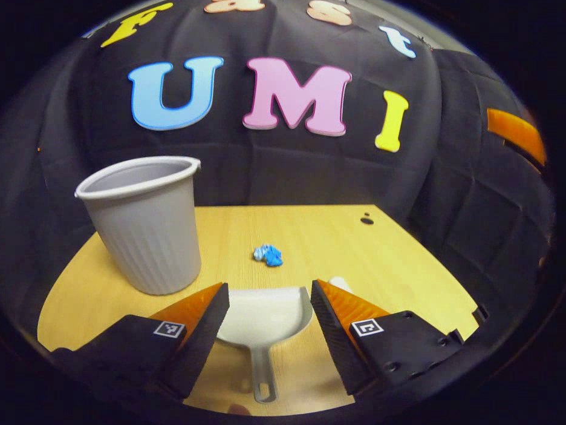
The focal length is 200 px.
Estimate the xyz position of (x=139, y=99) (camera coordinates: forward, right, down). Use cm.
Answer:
(40.2, -46.7, -43.9)

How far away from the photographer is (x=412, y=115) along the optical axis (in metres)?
0.628

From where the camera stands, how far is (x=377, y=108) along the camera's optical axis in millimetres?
594

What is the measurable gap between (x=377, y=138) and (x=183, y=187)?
2.424 ft

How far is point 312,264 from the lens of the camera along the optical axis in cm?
42.9

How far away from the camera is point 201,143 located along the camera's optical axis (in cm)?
57.2

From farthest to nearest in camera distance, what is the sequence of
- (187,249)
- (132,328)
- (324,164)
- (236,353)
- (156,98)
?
(324,164)
(156,98)
(187,249)
(236,353)
(132,328)

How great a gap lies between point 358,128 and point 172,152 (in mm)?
685

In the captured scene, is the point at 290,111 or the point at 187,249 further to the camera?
the point at 290,111

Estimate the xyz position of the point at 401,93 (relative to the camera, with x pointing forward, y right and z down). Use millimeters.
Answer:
(557, 523, -574)

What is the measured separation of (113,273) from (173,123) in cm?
54.4

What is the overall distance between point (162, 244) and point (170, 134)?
1.574 feet

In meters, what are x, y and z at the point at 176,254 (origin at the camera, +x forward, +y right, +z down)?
(0.289, -0.183, 0.082)

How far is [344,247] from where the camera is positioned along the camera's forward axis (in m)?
0.497

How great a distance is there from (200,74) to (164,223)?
0.566 metres

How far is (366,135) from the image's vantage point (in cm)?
65.6

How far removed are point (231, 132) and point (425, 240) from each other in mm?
1124

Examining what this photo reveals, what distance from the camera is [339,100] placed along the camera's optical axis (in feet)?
1.843

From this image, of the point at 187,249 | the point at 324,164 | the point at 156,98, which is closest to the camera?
the point at 187,249

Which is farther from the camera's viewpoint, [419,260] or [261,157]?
[261,157]

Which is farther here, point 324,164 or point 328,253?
point 324,164

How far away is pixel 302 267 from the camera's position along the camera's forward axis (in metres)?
0.418

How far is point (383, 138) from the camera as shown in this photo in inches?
26.55
